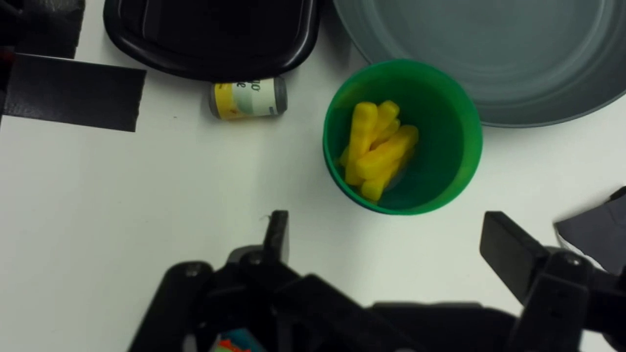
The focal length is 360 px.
In the real scene, the can near column 249, row 99 and the spot at pixel column 171, row 203 are separated by 9.7 cm, point to point.
The spot at pixel column 92, row 113 lies at roughly 27.4 cm from the camera.
Of the spot at pixel column 180, row 203 and the spot at pixel column 393, row 314, nearest the camera position is the spot at pixel column 393, row 314.
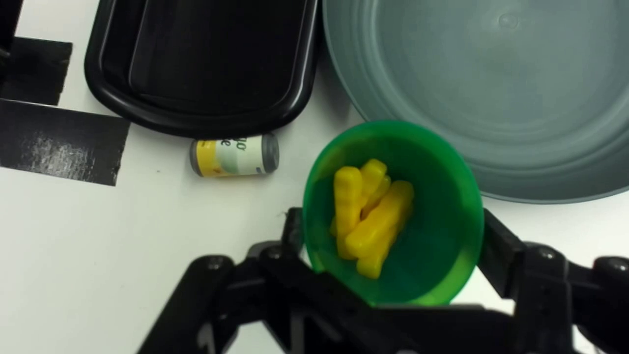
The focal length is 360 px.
In the real scene, the spot at pixel column 390, row 128 and the spot at pixel column 405, row 149 are separated by 1.3 cm, point to point.
The round green-and-blue plastic cup near column 443, row 217 lies at roughly 16.8 cm from the camera.
Of the spot at pixel column 39, row 196 and the yellow stick-shaped plastic chips near column 378, row 223, nearest the camera position is the yellow stick-shaped plastic chips near column 378, row 223.
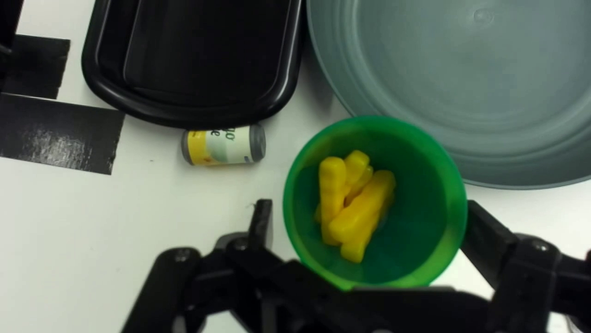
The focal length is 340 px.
In the real scene, the spot at pixel column 183, row 238 and the small can near column 223, row 146 are separated by 7.6 cm, point to point.
The small can near column 223, row 146 lies at roughly 22.5 cm from the camera.
Of the spot at pixel column 572, row 207 and the spot at pixel column 533, row 310, nearest the camera position is the spot at pixel column 533, row 310.
